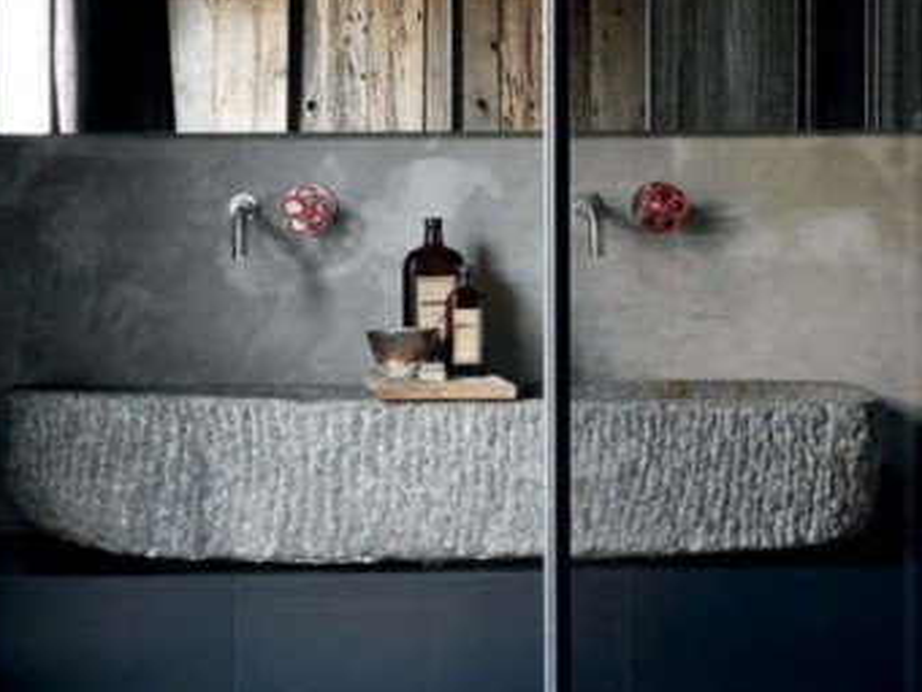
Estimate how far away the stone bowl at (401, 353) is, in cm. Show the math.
Endpoints: (368, 346), (437, 346)
True size ~ 12.4 cm
Size in the image = 437 - 368 = 69 px
Focal length ~ 2180 px
Distance from the camera = focal length * true size / size in the image = 2180 * 12.4 / 69 = 391.8 cm
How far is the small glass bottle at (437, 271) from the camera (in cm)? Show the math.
Endpoints: (440, 218), (408, 328)
True size ~ 21.6 cm
Size in the image = sqrt((440 - 408)**2 + (328 - 218)**2) = 115 px
Distance from the camera = focal length * true size / size in the image = 2180 * 21.6 / 115 = 409.5 cm
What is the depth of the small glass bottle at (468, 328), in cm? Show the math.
Endpoints: (465, 267), (465, 375)
True size ~ 19.6 cm
Size in the image = 375 - 267 = 108 px
Distance from the camera = focal length * true size / size in the image = 2180 * 19.6 / 108 = 395.6 cm
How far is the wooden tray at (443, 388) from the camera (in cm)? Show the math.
Endpoints: (368, 389), (517, 389)
True size ~ 25.2 cm
Size in the image = 517 - 368 = 149 px
Distance from the camera = focal length * true size / size in the image = 2180 * 25.2 / 149 = 368.7 cm
